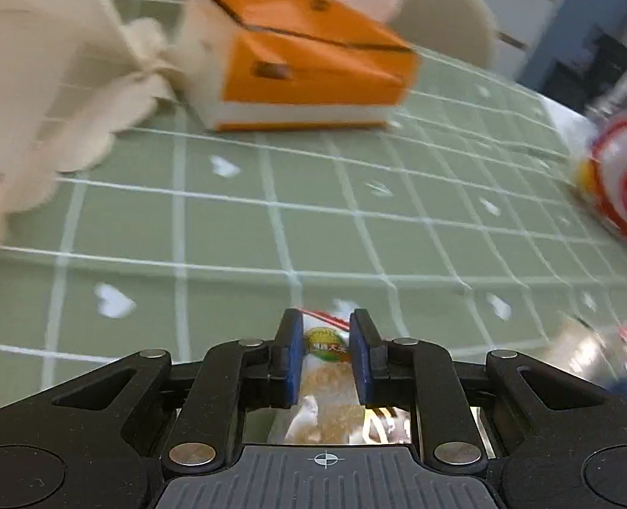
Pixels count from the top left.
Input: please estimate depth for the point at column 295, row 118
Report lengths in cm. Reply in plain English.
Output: I'd estimate 28.0 centimeters.
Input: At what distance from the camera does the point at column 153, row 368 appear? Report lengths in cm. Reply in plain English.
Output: Its depth is about 8.7 centimeters.
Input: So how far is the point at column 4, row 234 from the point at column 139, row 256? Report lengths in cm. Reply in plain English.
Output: Looks like 6.2 centimeters.
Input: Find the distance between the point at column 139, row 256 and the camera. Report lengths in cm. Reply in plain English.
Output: Approximately 18.0 centimeters.
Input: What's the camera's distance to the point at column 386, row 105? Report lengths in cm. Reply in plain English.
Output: Approximately 31.8 centimeters.
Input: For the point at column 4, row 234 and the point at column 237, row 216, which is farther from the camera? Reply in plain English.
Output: That's the point at column 237, row 216.
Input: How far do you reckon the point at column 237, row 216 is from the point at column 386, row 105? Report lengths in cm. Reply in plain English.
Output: Around 16.3 centimeters.
